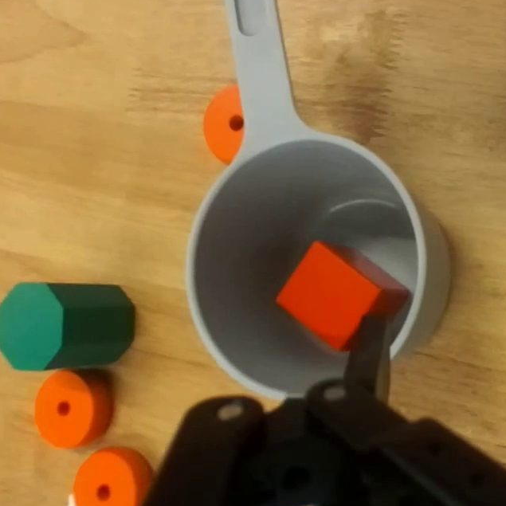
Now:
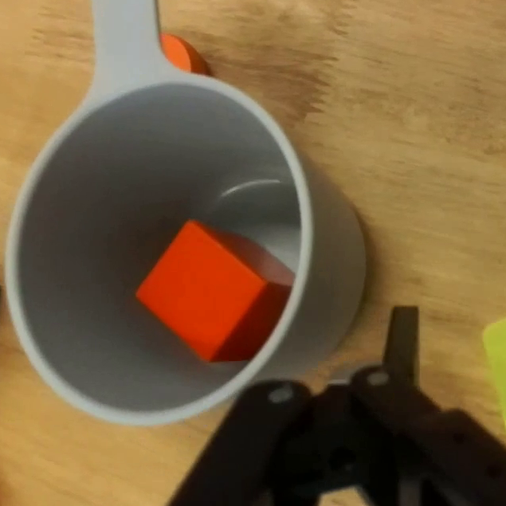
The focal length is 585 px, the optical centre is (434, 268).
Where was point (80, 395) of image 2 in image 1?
[248, 378]
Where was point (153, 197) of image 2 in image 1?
[265, 222]
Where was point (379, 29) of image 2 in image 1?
[423, 62]
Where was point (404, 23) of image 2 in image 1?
[443, 55]
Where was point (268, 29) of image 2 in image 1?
[329, 70]
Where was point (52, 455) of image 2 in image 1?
hidden
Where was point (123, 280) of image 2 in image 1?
[250, 289]
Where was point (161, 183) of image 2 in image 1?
[270, 211]
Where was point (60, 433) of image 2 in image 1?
hidden
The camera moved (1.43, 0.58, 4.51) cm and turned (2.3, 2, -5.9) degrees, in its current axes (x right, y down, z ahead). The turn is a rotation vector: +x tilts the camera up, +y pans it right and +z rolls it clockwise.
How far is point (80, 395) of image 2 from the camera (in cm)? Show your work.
In image 1: (248, 378)
Lens distortion: small
Without the rotation = (248, 378) rotated by (-2.3, -2, 5.9) degrees = (212, 383)
Disparity in x = 212 - 80 = 132 px
Pixels from centre = 212 - 434 = -222 px
Depth = (focal length * move right - pixels from centre * move ahead) / disparity = (585 * 1.43 - (-222) * 4.51) / 132 = (836.55 - (-1001.22)) / 132 = 1837.77 / 132 = 13.9 cm
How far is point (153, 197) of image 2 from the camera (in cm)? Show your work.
In image 1: (265, 222)
Lens distortion: small
Without the rotation = (265, 222) rotated by (-2.3, -2, 5.9) degrees = (248, 227)
Disparity in x = 248 - 153 = 95 px
Pixels from centre = 248 - 434 = -186 px
Depth = (focal length * move right - pixels from centre * move ahead) / disparity = (585 * 1.43 - (-186) * 4.51) / 95 = (836.55 - (-838.86)) / 95 = 1675.41 / 95 = 17.6 cm
